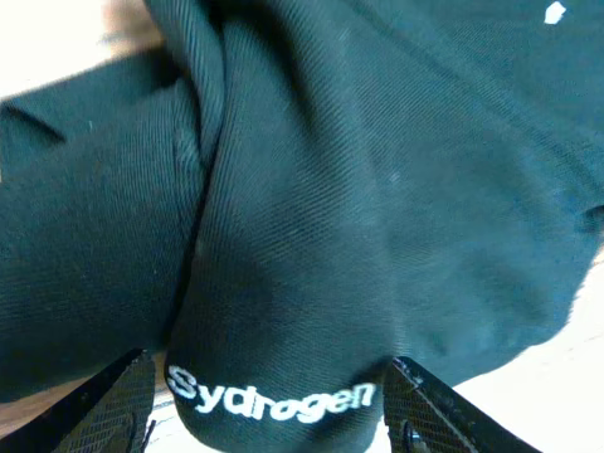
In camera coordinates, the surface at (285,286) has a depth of 8.4 cm.
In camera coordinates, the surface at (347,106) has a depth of 8.0 cm.
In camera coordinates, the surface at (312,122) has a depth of 8.0 cm.
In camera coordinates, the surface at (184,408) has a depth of 9.6 cm.
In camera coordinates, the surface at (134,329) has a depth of 9.3 cm.
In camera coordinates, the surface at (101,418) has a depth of 6.6 cm.
